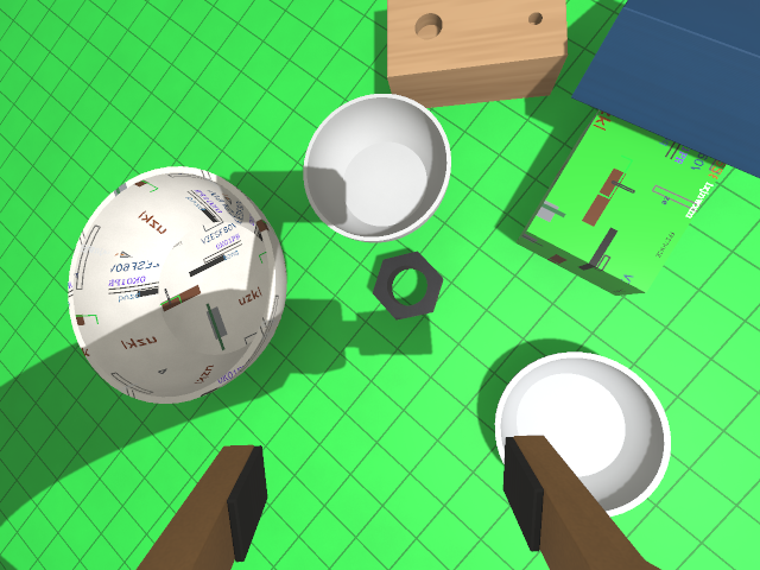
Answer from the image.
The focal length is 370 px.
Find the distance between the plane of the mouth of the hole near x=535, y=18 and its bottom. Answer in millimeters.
7

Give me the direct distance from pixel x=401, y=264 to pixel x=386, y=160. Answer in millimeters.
76

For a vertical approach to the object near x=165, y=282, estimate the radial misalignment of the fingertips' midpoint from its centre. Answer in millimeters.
162

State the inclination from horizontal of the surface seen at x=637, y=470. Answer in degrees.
55

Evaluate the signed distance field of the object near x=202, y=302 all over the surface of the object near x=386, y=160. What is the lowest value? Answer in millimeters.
28

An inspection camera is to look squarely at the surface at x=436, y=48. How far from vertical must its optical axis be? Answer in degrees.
0

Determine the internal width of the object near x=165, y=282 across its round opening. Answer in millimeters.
135

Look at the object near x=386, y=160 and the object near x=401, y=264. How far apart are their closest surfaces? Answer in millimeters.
10

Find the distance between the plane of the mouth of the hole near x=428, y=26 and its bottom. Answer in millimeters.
9

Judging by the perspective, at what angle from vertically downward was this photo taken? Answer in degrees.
12

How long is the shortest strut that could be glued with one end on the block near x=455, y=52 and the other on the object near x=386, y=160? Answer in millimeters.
8

